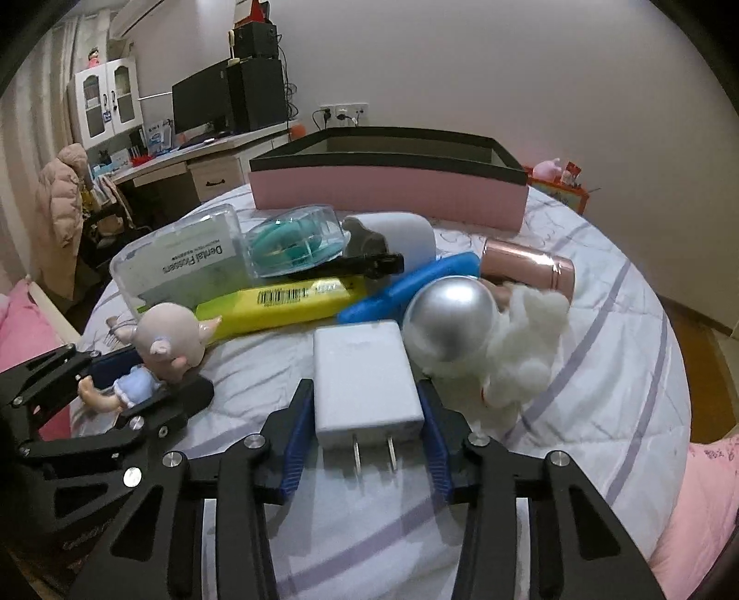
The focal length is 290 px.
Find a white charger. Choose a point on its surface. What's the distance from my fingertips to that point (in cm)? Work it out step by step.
Where the fingertips would meet: pixel (366, 395), depth: about 12.9 cm
White charger: pixel (365, 392), depth: about 8.8 cm
Ahead = object depth - fingertip depth = 8.8 - 12.9 = -4.1 cm
Right of the fingertips: about -0.1 cm
Down from the fingertips: about -1.2 cm
Total distance = sqrt(ahead^2 + right^2 + down^2) = sqrt((-4.1)^2 + (-0.1)^2 + (-1.2)^2) = 4.3 cm
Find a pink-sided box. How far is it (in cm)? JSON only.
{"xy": [450, 176], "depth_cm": 21.4}
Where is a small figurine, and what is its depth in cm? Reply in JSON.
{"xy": [170, 338], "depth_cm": 10.2}
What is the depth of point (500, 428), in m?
0.102
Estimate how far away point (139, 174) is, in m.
1.027
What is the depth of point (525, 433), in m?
0.098
